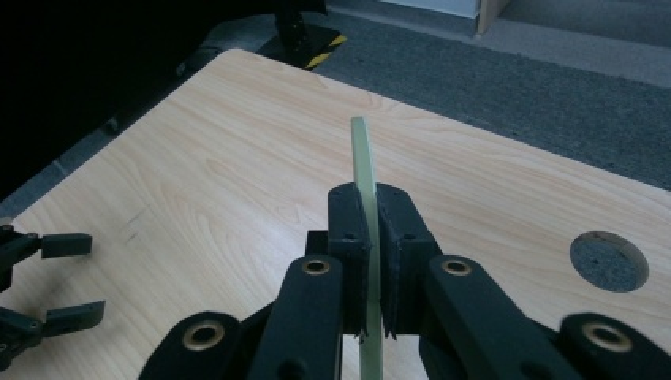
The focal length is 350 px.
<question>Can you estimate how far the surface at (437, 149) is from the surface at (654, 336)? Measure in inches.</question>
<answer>Roughly 8.5 in.</answer>
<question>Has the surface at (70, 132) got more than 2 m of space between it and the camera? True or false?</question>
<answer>False.</answer>
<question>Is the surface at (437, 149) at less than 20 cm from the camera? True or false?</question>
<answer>False.</answer>
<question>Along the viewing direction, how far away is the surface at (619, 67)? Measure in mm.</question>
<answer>Around 1149 mm.</answer>
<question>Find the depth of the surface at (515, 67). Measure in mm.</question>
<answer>1247 mm, roughly.</answer>
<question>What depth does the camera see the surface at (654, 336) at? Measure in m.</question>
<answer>That's 0.229 m.</answer>
